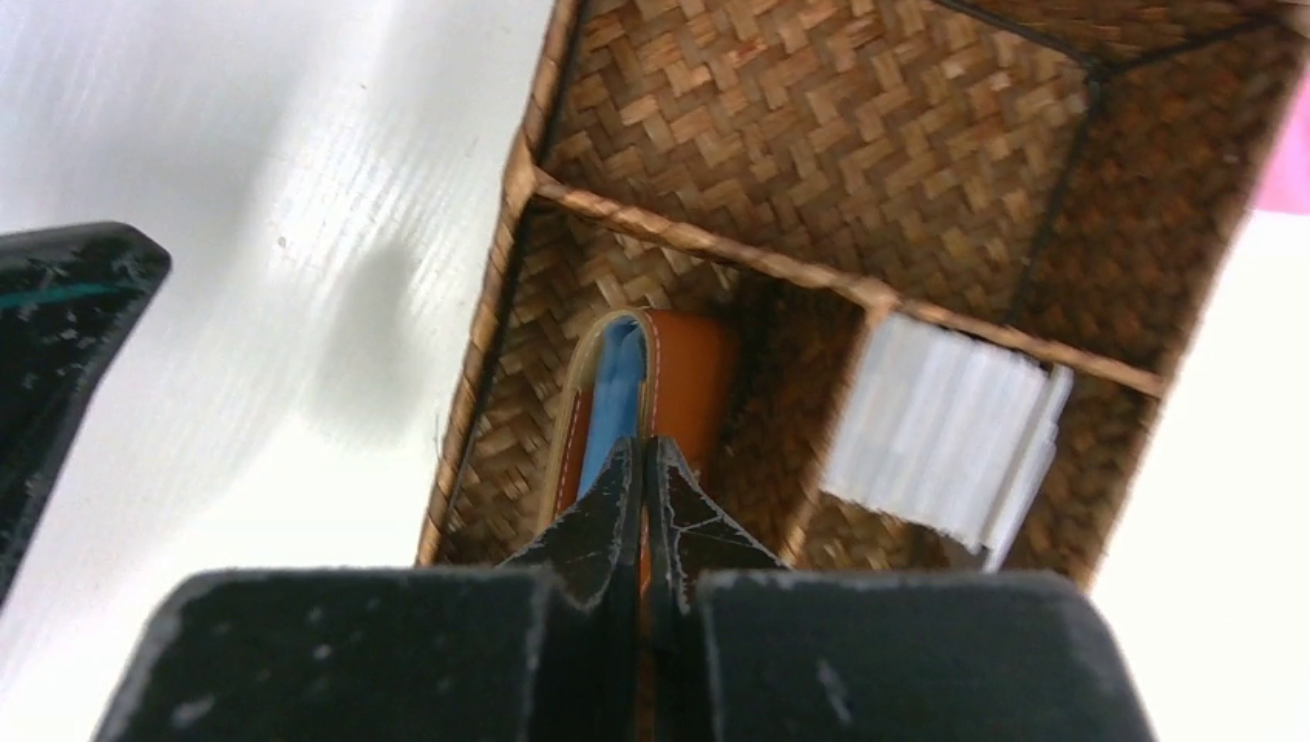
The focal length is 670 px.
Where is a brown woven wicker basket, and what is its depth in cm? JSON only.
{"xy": [966, 166], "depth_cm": 23.8}
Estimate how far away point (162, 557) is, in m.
0.230
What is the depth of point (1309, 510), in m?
0.300
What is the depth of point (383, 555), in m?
0.241
